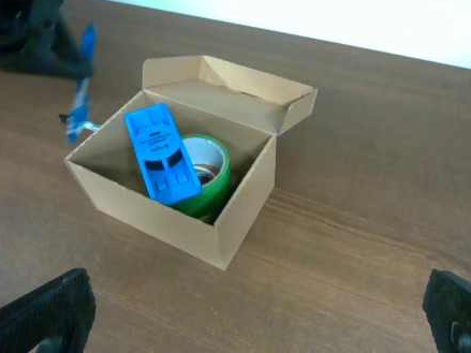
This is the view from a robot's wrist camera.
Question: Is the blue case at (168, 172) narrow enough for fingers limited to a 0.88 inches opening? Answer in JSON.
Answer: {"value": false}

Question: Which 3D move takes the blue case at (168, 172) to the green tape roll at (208, 155), stated as camera left/right, up/down and forward/back distances? Report lengths in inches. Use signs: + is left and down and forward. Answer in JSON.
Answer: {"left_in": -1.4, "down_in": -0.7, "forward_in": 2.2}

